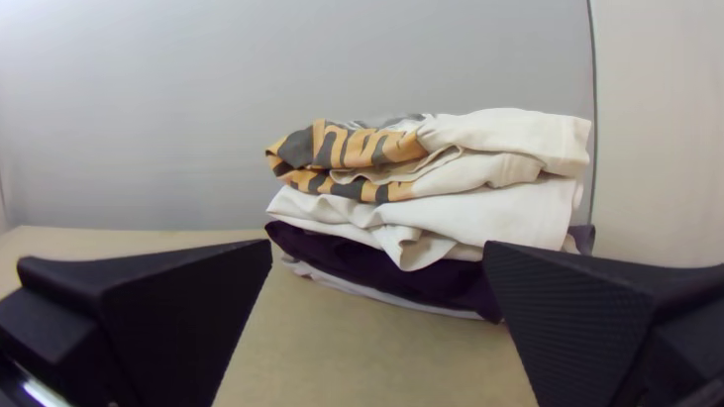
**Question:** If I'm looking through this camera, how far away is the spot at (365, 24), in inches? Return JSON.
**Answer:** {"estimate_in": 23.0}

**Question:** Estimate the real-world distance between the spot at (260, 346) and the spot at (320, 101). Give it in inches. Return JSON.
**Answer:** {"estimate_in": 18.7}

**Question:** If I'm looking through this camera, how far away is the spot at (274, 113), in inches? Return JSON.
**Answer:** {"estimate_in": 25.1}

